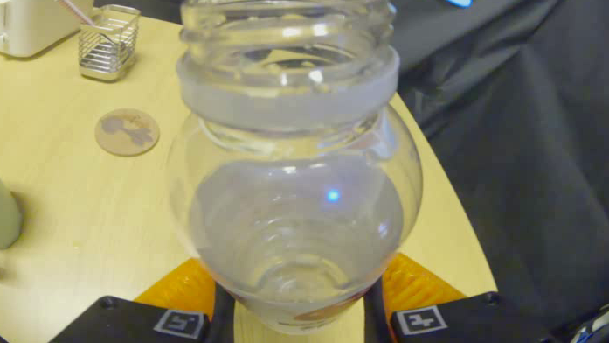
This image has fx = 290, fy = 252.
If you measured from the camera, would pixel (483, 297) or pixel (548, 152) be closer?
Pixel (483, 297), by the look of it.
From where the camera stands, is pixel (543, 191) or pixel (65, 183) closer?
Pixel (65, 183), by the look of it.
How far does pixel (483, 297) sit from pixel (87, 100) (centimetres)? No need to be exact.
That's roughly 46cm.
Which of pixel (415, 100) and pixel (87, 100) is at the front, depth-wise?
Pixel (87, 100) is closer.
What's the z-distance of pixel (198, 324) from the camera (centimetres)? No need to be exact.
Somewhere near 7cm.
